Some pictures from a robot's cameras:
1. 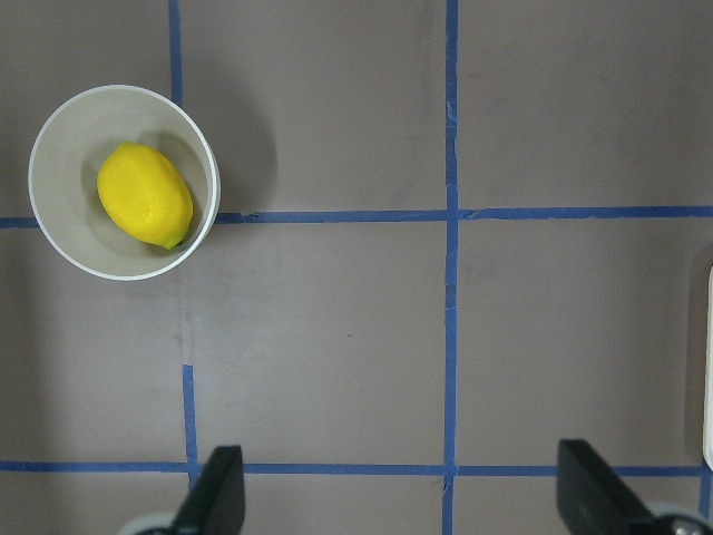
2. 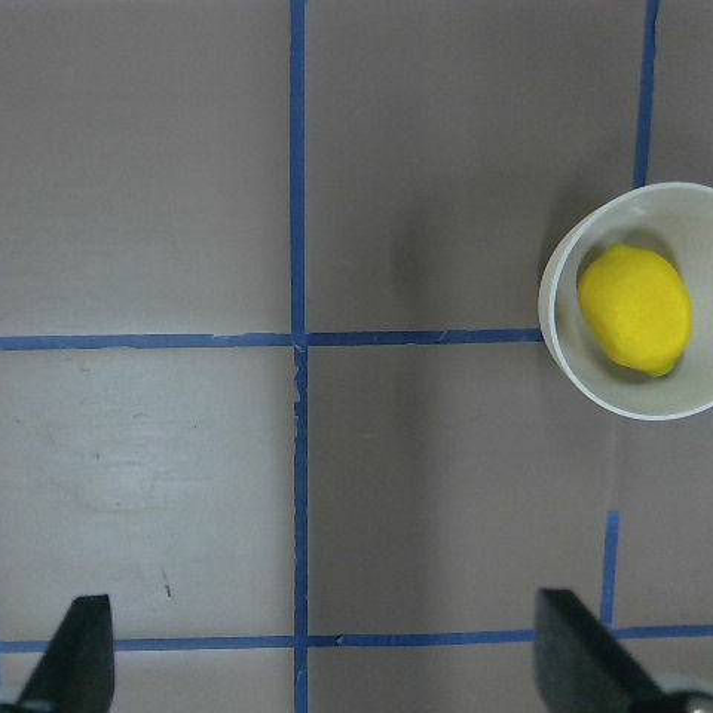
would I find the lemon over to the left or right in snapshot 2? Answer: right
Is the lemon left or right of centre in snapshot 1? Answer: left
